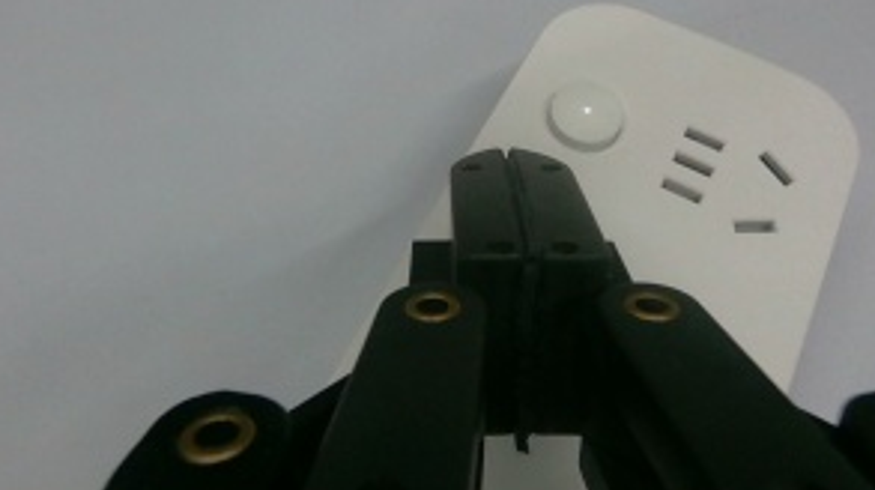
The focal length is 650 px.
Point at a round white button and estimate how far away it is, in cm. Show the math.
Position in the image: (586, 112)
Endpoints: (550, 118), (622, 118)
Span in the image = 622 - 550 = 72 px
Actual span ≈ 1.4 cm
Depth = focal length * actual span / span in the image = 650 * 1.4 / 72 = 12.6 cm
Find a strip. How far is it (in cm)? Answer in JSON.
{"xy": [724, 267], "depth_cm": 11.6}
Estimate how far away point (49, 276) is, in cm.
14.5
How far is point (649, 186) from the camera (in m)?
0.122
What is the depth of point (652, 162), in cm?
12.5
